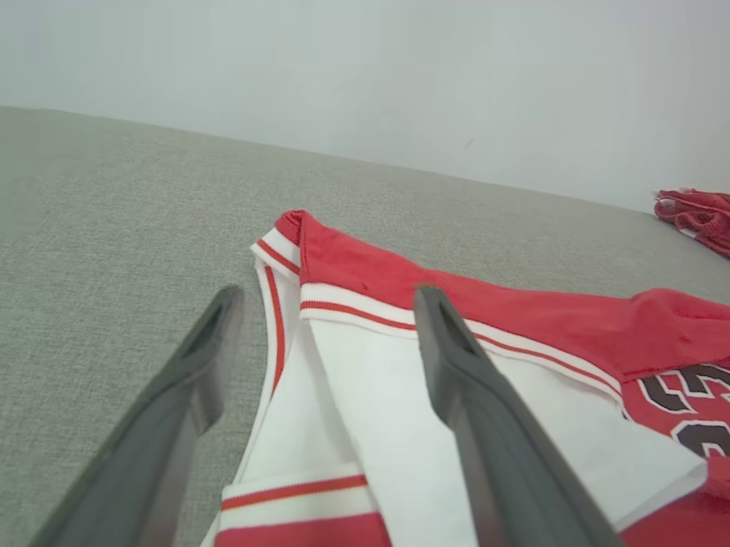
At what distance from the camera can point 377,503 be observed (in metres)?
0.15

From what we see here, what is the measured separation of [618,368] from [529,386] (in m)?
0.07

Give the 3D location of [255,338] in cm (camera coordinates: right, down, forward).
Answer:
(-5.1, 3.0, 19.8)

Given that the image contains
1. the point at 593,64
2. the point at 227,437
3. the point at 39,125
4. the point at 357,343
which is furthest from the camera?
the point at 593,64

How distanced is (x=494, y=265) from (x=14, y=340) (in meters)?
0.28

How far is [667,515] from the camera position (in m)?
0.18

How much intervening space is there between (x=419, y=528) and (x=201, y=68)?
544mm

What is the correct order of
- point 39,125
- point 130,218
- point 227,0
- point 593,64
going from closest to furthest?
1. point 130,218
2. point 39,125
3. point 227,0
4. point 593,64

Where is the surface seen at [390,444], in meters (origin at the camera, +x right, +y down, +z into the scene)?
(0.009, 0.063, 0.163)

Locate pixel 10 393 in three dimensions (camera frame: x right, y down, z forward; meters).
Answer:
(-0.134, 0.046, 0.149)

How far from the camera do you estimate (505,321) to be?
0.23 meters

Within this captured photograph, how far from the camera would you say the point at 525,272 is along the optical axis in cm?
30.8

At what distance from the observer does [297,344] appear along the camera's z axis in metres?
0.20

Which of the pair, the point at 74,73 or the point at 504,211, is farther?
the point at 74,73

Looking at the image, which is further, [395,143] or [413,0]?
[395,143]

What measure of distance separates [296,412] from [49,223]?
7.06 inches

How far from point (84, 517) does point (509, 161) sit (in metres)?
0.68

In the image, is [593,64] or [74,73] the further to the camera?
[593,64]

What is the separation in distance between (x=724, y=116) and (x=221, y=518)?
2.787 ft

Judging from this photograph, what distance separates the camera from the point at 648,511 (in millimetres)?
171

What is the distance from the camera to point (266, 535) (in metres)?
0.13

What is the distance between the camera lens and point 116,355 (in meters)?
0.17

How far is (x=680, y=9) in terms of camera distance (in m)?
0.57
